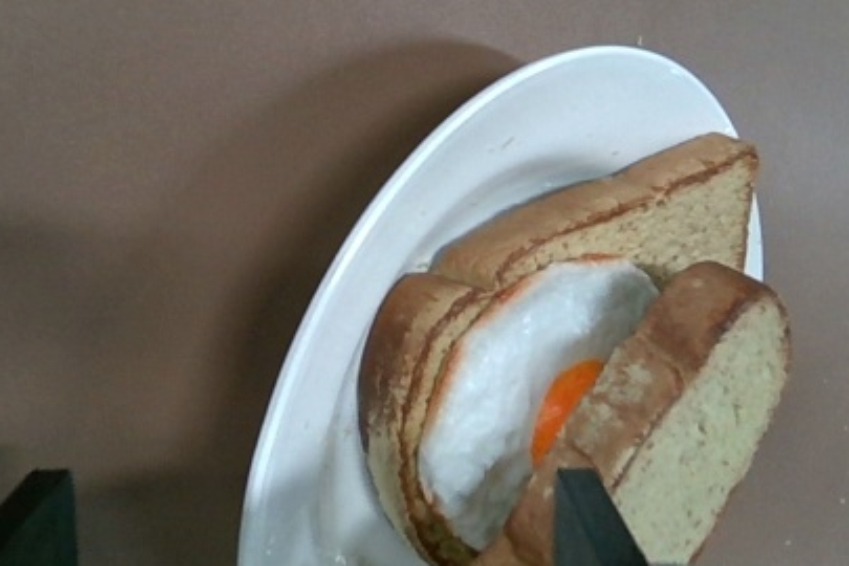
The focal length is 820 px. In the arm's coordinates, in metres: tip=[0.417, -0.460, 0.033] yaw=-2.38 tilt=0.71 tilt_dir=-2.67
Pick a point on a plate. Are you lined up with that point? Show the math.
Plate: at (319, 422)
Where the gripper would land if lowered vertically: (286, 462)
Error right in the picture ≈ 0.012 m
Error up in the picture ≈ 0.004 m
Picture right, in the arm's axes = (cos(yaw), sin(yaw)) = (cos(-2.38), sin(-2.38)) = (-0.724, -0.690)
Picture up, in the arm's axes = (-sin(yaw), cos(yaw)) = (0.690, -0.724)
Move = error right × picture right + error up × picture up = 0.012 × (-0.724, -0.690) + 0.004 × (0.690, -0.724) = (-0.006, -0.011) m
Goal = tip + move = (0.417, -0.460) + (-0.006, -0.011) = (0.411, -0.471) m
Distance to move = √((-0.006)² + (-0.011)²) = 0.013 m
Lined up (within 0.02 m)? 0.013 < 0.02, so yes
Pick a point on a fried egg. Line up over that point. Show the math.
Fried egg: at (529, 390)
Where the gripper would land if lowered vertically: (286, 462)
Error right in the picture ≈ 0.071 m
Error up in the picture ≈ -0.007 m, after correcting for the viewing angle (in raw pixels, the point is above the landing spot)
Picture right, in the arm's axes = (cos(yaw), sin(yaw)) = (cos(-2.38), sin(-2.38)) = (-0.724, -0.690)
Picture up, in the arm's axes = (-sin(yaw), cos(yaw)) = (0.690, -0.724)
Move = error right × picture right + error up × picture up = 0.071 × (-0.724, -0.690) + (-0.007) × (0.690, -0.724) = (-0.056, -0.044) m
Goal = tip + move = (0.417, -0.460) + (-0.056, -0.044) = (0.361, -0.504) m
Distance to move = √((-0.056)² + (-0.044)²) = 0.071 m
Lined up to begin with (within 0.02 m)? 0.071 ≥ 0.02, so no
